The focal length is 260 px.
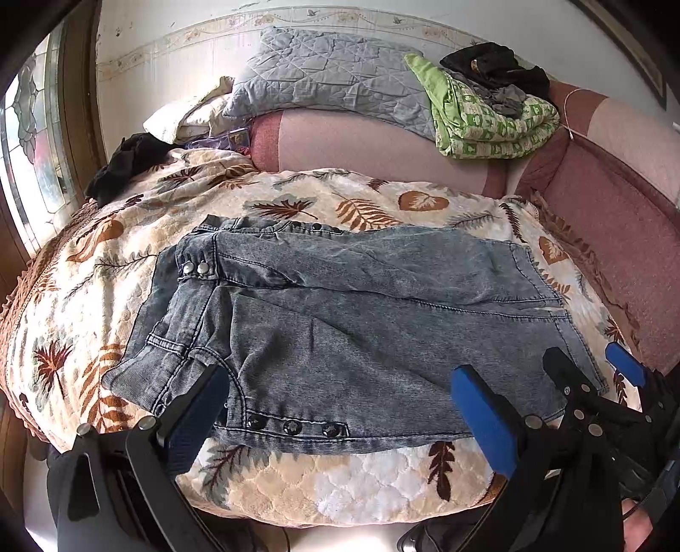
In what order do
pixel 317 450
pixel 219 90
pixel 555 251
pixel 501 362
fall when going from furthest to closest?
pixel 219 90 > pixel 555 251 > pixel 501 362 > pixel 317 450

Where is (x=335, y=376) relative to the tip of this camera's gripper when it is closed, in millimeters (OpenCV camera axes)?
(-3, 45, 106)

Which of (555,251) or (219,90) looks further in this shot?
(219,90)

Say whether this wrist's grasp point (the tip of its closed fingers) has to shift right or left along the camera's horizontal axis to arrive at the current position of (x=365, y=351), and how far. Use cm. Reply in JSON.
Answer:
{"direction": "right", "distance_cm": 2.7}

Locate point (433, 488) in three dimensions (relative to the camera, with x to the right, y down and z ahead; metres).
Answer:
(0.087, 0.181, 0.178)

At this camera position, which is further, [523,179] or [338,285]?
[523,179]

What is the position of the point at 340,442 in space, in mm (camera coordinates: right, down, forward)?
(1, 126, 192)

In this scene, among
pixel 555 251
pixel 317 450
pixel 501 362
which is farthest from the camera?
pixel 555 251

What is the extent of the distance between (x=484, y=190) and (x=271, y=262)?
71.8cm

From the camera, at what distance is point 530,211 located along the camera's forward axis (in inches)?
24.47

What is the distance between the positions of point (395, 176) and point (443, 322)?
1.707 ft

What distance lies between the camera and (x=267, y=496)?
16.8cm

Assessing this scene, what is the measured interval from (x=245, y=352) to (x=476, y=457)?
0.829 feet

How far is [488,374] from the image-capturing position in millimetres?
253

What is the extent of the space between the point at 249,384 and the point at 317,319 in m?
0.103

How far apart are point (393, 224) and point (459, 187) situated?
0.410 metres

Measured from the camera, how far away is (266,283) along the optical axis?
31.1cm

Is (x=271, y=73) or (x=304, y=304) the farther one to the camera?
(x=271, y=73)

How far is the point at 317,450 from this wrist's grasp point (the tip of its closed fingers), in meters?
0.116

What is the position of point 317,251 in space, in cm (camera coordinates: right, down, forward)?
(-2.6, -4.9, 31.4)

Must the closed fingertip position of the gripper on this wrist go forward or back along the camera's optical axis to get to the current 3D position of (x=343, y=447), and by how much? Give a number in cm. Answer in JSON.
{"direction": "forward", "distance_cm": 6.2}

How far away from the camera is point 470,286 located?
335 millimetres

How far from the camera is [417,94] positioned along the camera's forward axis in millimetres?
520

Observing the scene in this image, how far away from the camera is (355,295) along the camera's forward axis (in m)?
0.327

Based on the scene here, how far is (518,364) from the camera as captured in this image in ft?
0.854

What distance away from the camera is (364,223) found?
463 mm

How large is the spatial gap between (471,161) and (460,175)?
5.9 centimetres
